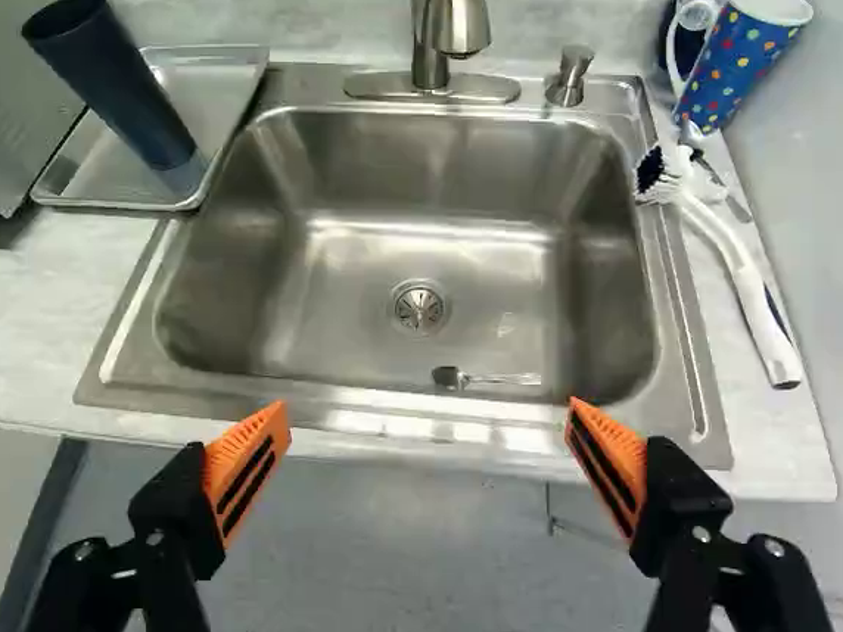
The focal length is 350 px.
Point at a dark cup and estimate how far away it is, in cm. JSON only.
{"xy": [108, 77], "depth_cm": 35.7}
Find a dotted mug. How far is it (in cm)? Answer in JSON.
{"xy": [742, 62], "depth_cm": 37.6}
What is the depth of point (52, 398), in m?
0.35
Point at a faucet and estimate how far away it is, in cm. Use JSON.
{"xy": [447, 27], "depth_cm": 27.4}
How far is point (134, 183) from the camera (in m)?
0.46
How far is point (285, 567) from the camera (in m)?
1.03
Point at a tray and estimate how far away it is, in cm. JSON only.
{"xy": [70, 176], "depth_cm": 46.5}
